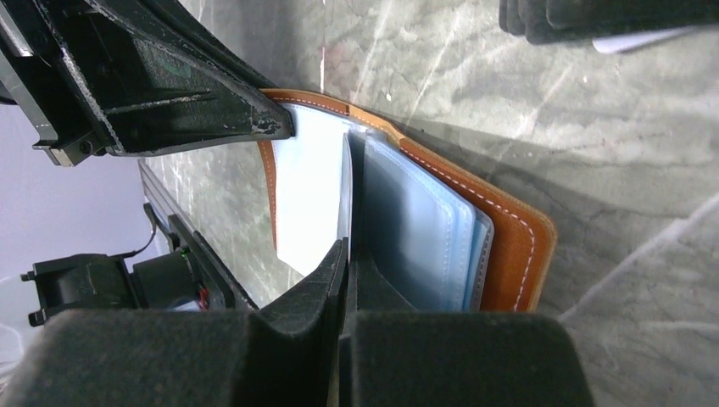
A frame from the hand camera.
### Need the farther of the spot at pixel (483, 286) and the spot at pixel (359, 203) from the camera.
(A) the spot at pixel (359, 203) (B) the spot at pixel (483, 286)
(A) the spot at pixel (359, 203)

### Which one is more distant from the lens: the spot at pixel (383, 37) or the spot at pixel (675, 361)?
(A) the spot at pixel (383, 37) (B) the spot at pixel (675, 361)
(A) the spot at pixel (383, 37)

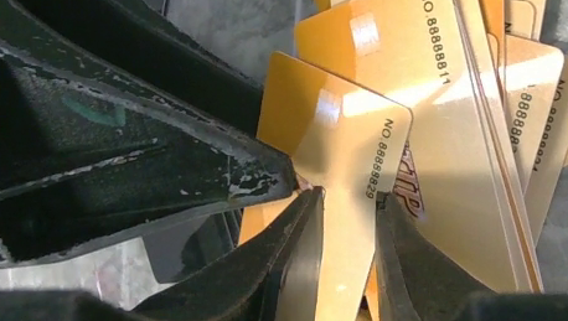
### Which one is more distant from the lens: the spot at pixel (542, 189) or the spot at pixel (42, 186)?
(A) the spot at pixel (42, 186) (B) the spot at pixel (542, 189)
(A) the spot at pixel (42, 186)

